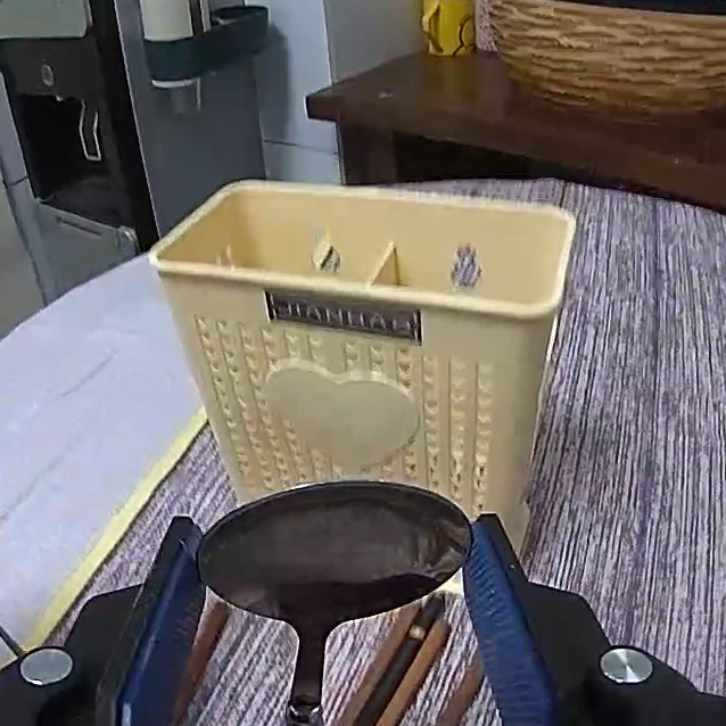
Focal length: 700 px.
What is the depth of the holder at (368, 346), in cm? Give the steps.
True span ≈ 13.4 cm
Edge pixels: (172, 319), (548, 376)
Span in the image = sqrt((548 - 172)^2 + (376 - 319)^2) = 380 px
Depth = focal length * true span / span in the image = 700 * 13.4 / 380 = 24.7 cm
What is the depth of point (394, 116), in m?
0.880
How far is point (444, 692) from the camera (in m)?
0.255
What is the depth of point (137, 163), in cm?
96.3
